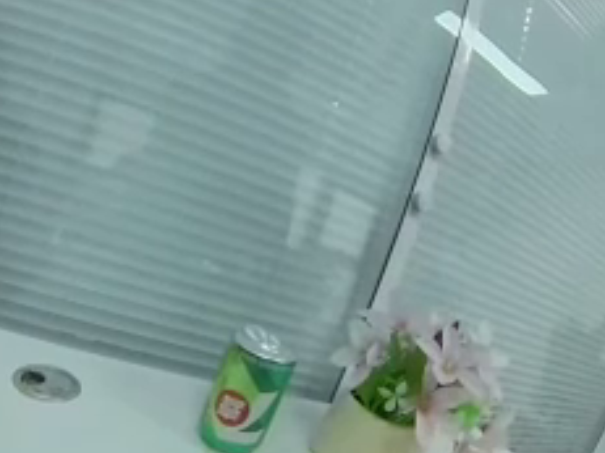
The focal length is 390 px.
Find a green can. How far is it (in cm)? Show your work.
Position in the image: (257, 370)
Endpoints: (216, 378), (276, 406)
Size in the image = √((276 - 216)² + (406 - 378)²) = 66 px
Real size ≈ 5.8 cm
Distance from the camera = focal length × real size / size in the image = 390 × 5.8 / 66 = 34.3 cm
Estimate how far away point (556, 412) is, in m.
0.868
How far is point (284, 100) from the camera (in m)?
0.506
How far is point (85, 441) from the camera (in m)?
0.296
